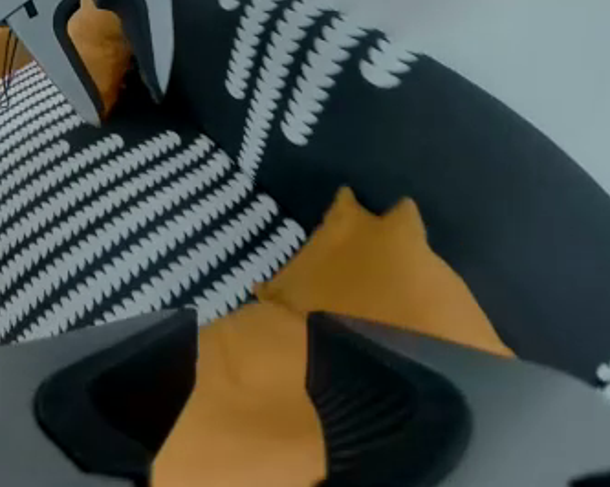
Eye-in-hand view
distance the backrest located at <464, 149> and the seat located at <116, 211>
Measure in cm.

50.9

Can you estimate how far the surface at <87, 293> is from the surface at <193, 74>? Measure in cm.

43.1

How far away does the surface at <403, 134> sit from the point where this was shot? Measure in cm.

28.2

Given the backrest located at <464, 149> and the seat located at <116, 211>, return the one closer to the camera.

backrest

What's the distance to the surface at <87, 293> from the camera position? Measure in cm.

34.7

Find the distance between the surface at <193, 74> and the camera. Measure in cm.

42.3

Tell which is farther away: the surface at <187, 345> or the surface at <436, 101>.

surface at <436, 101>

